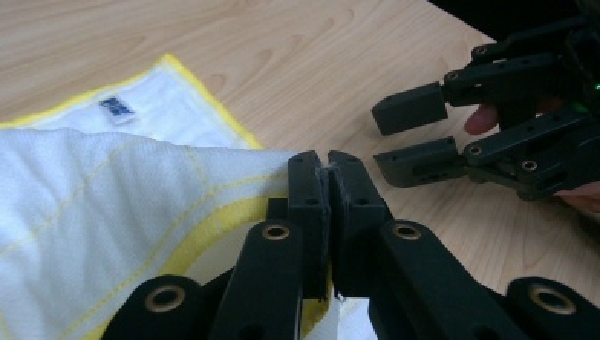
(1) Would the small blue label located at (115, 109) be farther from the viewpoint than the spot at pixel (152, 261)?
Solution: yep
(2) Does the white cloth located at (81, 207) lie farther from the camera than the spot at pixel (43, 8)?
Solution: nope
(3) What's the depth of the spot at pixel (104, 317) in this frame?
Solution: approximately 11.9 cm
